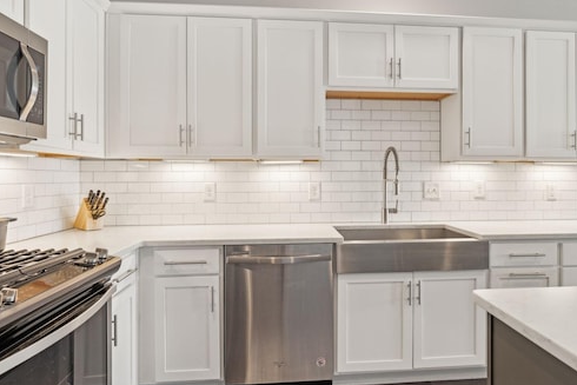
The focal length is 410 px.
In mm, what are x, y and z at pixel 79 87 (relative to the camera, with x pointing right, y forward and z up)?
(-1110, 2252, 563)

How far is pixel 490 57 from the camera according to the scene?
8.61ft

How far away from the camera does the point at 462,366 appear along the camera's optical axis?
7.95 ft

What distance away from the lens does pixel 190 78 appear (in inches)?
99.8

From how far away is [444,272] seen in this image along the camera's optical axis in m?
2.37

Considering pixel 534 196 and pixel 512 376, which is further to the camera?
pixel 534 196

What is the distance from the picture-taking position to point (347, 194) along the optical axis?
2938 millimetres

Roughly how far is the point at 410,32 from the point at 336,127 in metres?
0.81

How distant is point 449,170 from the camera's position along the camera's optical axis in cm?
296

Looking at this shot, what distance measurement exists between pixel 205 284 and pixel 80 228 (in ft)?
3.07

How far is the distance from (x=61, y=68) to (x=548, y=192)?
3.28m

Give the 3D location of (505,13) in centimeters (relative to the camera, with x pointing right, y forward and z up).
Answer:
(161, 287, 132)

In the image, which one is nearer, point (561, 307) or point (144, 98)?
point (561, 307)

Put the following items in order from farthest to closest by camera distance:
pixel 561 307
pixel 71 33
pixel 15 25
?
pixel 71 33 > pixel 15 25 > pixel 561 307

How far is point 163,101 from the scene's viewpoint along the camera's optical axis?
8.36 feet

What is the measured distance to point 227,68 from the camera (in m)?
2.55

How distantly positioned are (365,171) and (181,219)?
1333 mm

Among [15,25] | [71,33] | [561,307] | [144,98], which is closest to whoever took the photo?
[561,307]

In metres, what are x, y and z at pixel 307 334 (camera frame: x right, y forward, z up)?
(0.12, 2.34, -0.80)

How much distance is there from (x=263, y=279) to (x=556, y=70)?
2398 millimetres

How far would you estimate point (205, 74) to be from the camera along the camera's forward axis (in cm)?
254

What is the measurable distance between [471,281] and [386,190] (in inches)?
34.0
